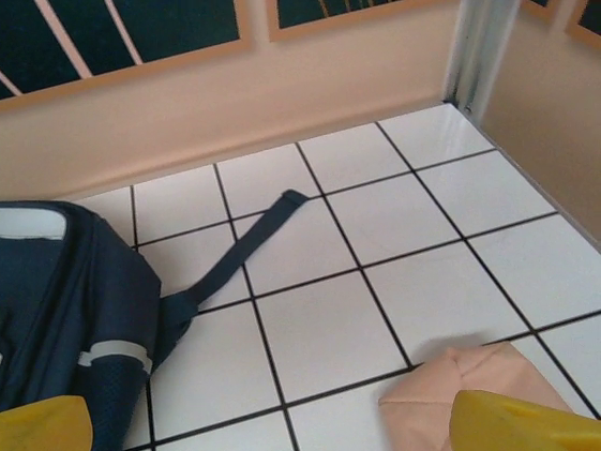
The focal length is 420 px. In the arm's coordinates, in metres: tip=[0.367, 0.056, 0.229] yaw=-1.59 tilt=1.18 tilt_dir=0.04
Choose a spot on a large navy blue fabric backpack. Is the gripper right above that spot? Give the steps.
Large navy blue fabric backpack: pixel (38, 307)
Where the gripper would land: below the image
Error right in the image ~ -0.184 m
Error up in the image ~ 0.140 m
Image right, in the arm's axes = (cos(yaw), sin(yaw)) = (cos(-1.59), sin(-1.59)) = (-0.019, -1.000)
Image up, in the arm's axes = (-sin(yaw), cos(yaw)) = (1.000, -0.019)
Move = error right * image right + error up * image up = -0.184 * (-0.019, -1.000) + 0.140 * (1.000, -0.019) = (0.143, 0.181) m
Target = tip + move = (0.367, 0.056) + (0.143, 0.181) = (0.510, 0.237) m
Distance to move = sqrt(0.143**2 + 0.181**2) = 0.231 m
Lined up (within 0.02 m)? 0.231 >= 0.02, so no
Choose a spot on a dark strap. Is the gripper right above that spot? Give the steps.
Dark strap: pixel (180, 305)
Where the gripper would land: below the image
Error right in the image ~ -0.095 m
Error up in the image ~ 0.170 m
Image right, in the arm's axes = (cos(yaw), sin(yaw)) = (cos(-1.59), sin(-1.59)) = (-0.019, -1.000)
Image up, in the arm's axes = (-sin(yaw), cos(yaw)) = (1.000, -0.019)
Move = error right * image right + error up * image up = -0.095 * (-0.019, -1.000) + 0.170 * (1.000, -0.019) = (0.172, 0.092) m
Target = tip + move = (0.367, 0.056) + (0.172, 0.092) = (0.539, 0.148) m
Distance to move = sqrt(0.172**2 + 0.092**2) = 0.195 m
Lined up (within 0.02 m)? 0.195 >= 0.02, so no
